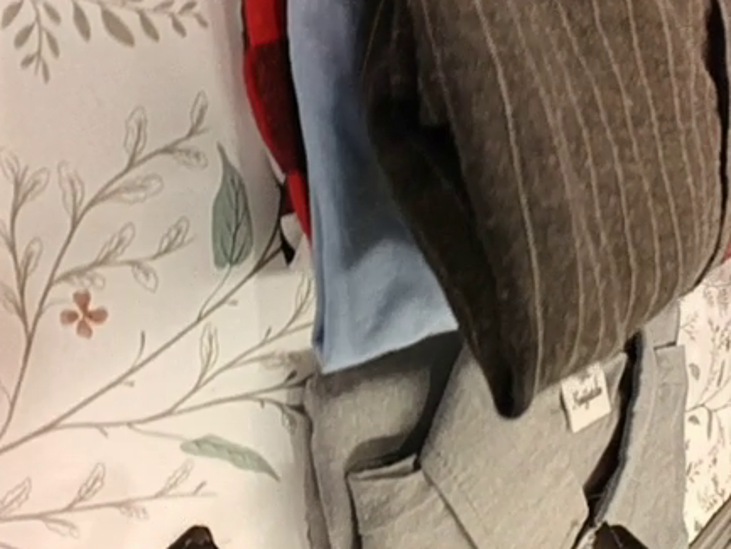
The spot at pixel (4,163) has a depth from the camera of 12.7 cm.
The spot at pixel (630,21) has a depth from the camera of 13.6 cm.
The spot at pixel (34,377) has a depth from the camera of 13.3 cm.
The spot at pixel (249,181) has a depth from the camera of 16.8 cm.
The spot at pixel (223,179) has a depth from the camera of 16.3 cm.
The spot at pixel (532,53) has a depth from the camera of 11.0 cm.
